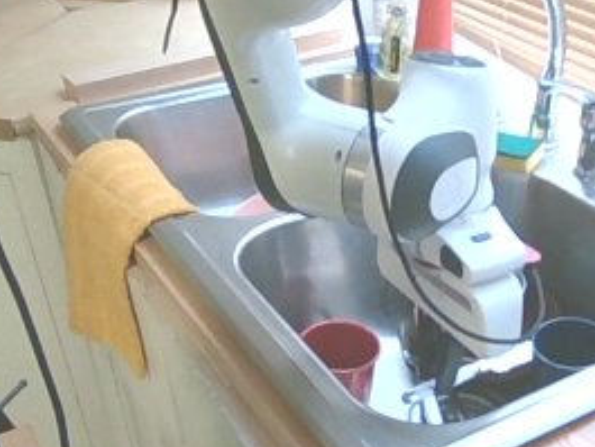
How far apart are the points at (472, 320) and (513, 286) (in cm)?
4.8
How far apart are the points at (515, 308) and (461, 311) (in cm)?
5.3
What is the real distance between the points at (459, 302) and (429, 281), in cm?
4.8
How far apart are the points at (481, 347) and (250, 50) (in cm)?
32.4
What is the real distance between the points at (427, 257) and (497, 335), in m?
0.09
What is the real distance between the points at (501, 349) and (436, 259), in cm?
9.9
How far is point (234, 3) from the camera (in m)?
0.55
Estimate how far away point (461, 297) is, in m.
0.80
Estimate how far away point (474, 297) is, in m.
0.77
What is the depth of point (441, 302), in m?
0.83
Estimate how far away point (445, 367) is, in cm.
88.6
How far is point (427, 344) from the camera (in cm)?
90.2
